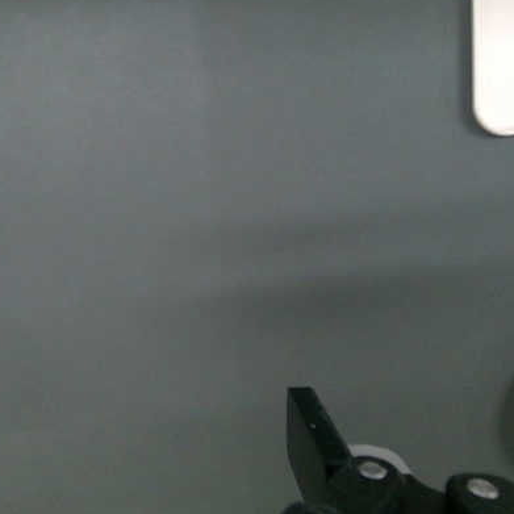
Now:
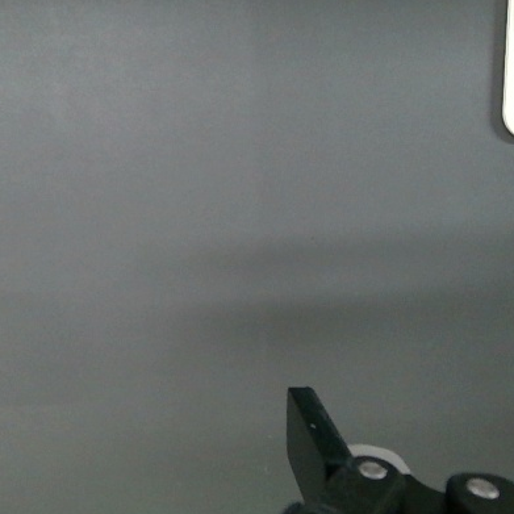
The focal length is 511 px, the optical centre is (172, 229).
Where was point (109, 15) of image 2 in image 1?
[46, 25]
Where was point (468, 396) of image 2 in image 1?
[454, 406]
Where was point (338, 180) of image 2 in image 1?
[301, 187]
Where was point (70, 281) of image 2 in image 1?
[26, 306]
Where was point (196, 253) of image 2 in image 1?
[155, 270]
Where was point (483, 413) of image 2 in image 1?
[470, 423]
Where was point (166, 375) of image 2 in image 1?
[133, 397]
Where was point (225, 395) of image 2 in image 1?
[196, 415]
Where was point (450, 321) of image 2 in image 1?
[429, 329]
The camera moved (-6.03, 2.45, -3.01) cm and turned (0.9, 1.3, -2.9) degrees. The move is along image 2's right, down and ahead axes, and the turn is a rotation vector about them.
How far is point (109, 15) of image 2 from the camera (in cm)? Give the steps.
In image 1: (46, 25)
Lens distortion: small
With the camera's turn undone = (46, 25) rotated by (-0.9, -1.3, 2.9) degrees = (45, 27)
Parallax in x = 45 - 109 = -64 px
Pixels from centre = 45 - 172 = -127 px
Depth = (focal length * move right - pixels from centre * move ahead) / parallax = (511 * (-6.03) - (-127) * (-3.01)) / (-64) = (-3081.33 - 382.27) / (-64) = -3463.6 / (-64) = 54.1 cm
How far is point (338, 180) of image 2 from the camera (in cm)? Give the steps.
In image 1: (301, 187)
Lens distortion: small
With the camera's turn undone = (301, 187) rotated by (-0.9, -1.3, 2.9) degrees = (290, 202)
Parallax in x = 290 - 338 = -48 px
Pixels from centre = 290 - 172 = 118 px
Depth = (focal length * move right - pixels from centre * move ahead) / parallax = (511 * (-6.03) - 118 * (-3.01)) / (-48) = (-3081.33 - (-355.18)) / (-48) = -2726.15 / (-48) = 56.8 cm
